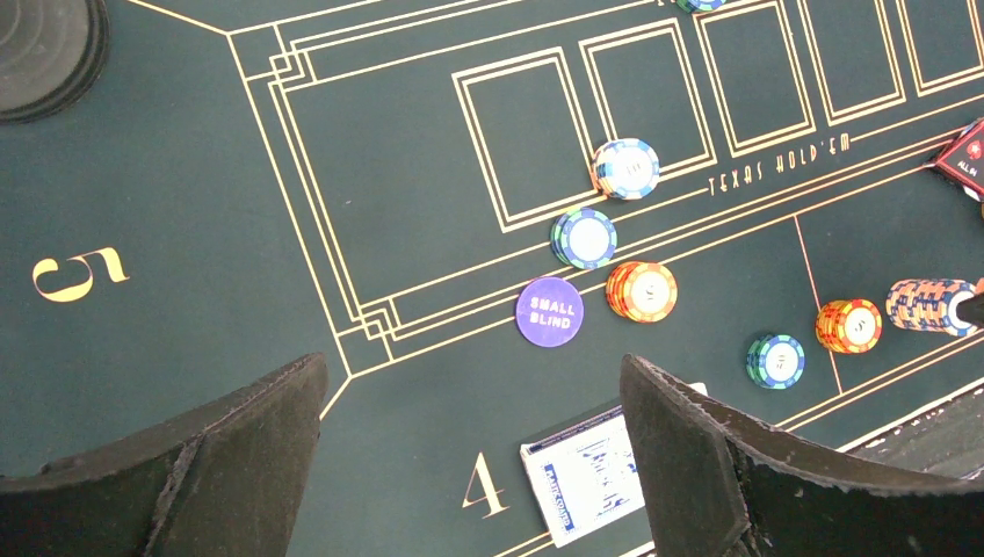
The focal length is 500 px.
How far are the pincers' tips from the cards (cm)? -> 21.5
